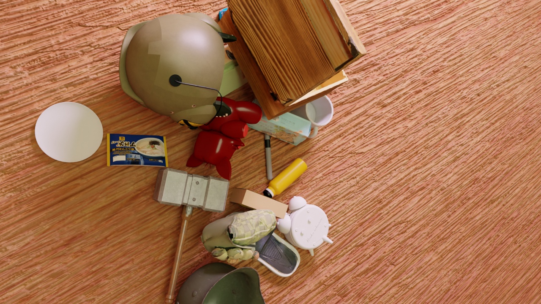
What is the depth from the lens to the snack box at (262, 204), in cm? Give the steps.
Opposite edges: (230, 193), (286, 211)
True span parallel to the image plane ≈ 15.6 cm
Span in the image = √((286 − 230)² + (211 − 193)²) = 59 px
Focal length ≈ 390 px
Depth = focal length × true span / span in the image = 390 × 15.6 / 59 = 103.1 cm
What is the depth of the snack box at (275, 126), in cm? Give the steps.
Opposite edges: (248, 124), (311, 127)
True span parallel to the image plane ≈ 17.0 cm
Span in the image = √((311 − 248)² + (127 − 124)²) = 63 px
Depth = focal length × true span / span in the image = 390 × 17.0 / 63 = 105.2 cm
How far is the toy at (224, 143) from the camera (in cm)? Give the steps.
Opposite edges: (255, 104), (219, 175)
True span parallel to the image plane ≈ 19.6 cm
Span in the image = √((255 − 219)² + (175 − 104)²) = 80 px
Depth = focal length × true span / span in the image = 390 × 19.6 / 80 = 95.6 cm
